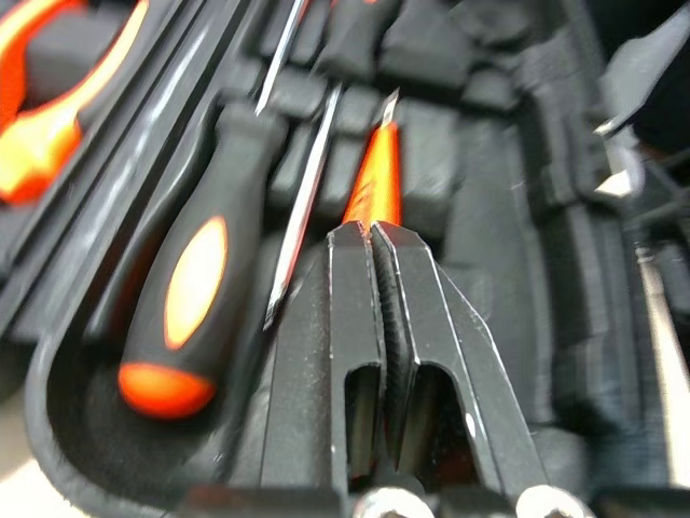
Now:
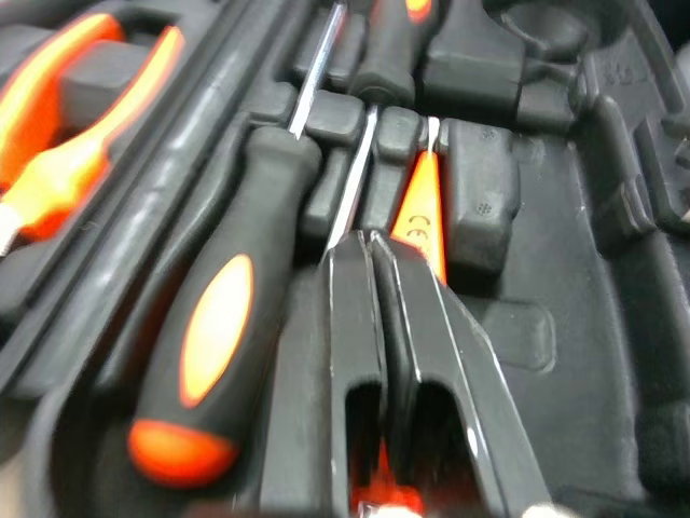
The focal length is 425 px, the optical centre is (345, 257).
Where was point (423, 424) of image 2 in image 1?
on the gripper
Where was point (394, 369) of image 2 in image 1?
on the gripper
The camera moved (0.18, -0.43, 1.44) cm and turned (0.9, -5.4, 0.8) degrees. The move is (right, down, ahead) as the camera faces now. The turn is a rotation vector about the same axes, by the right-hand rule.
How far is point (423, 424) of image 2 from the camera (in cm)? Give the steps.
Same point in image 1: it moves with the camera, so can't triangulate
Depth by eye ≈ 6.0 cm
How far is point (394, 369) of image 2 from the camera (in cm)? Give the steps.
Same point in image 1: it moves with the camera, so can't triangulate
Depth by eye ≈ 6.1 cm
